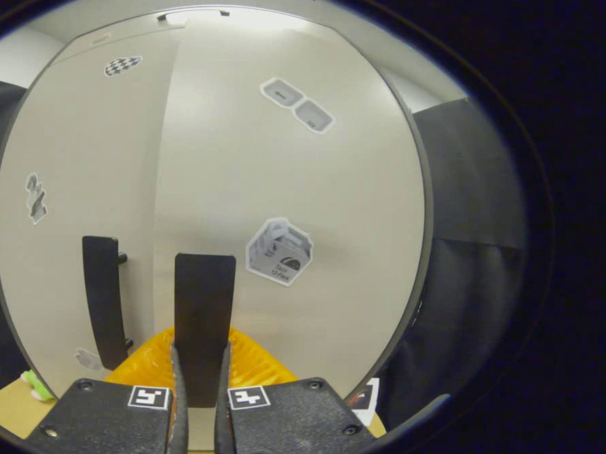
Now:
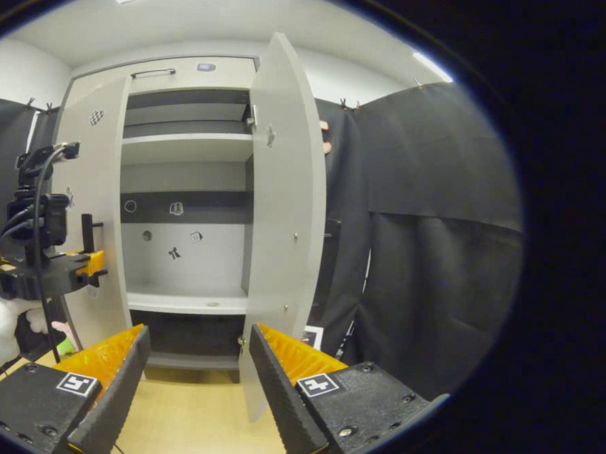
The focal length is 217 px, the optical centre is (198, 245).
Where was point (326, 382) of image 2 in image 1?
on the gripper
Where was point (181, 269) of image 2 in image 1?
hidden
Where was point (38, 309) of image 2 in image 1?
moved
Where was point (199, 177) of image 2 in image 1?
hidden
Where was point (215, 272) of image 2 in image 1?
hidden
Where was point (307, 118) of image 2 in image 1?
moved
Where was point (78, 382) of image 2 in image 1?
on the gripper
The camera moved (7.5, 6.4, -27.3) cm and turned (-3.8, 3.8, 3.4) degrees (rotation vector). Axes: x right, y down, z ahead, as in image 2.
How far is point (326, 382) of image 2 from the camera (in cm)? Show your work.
Match in image 1: it moves with the camera, so can't triangulate
Depth by eye: about 6.2 cm
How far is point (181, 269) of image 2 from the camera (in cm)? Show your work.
Match in image 1: hidden, so can't triangulate
Depth by eye: about 80.6 cm
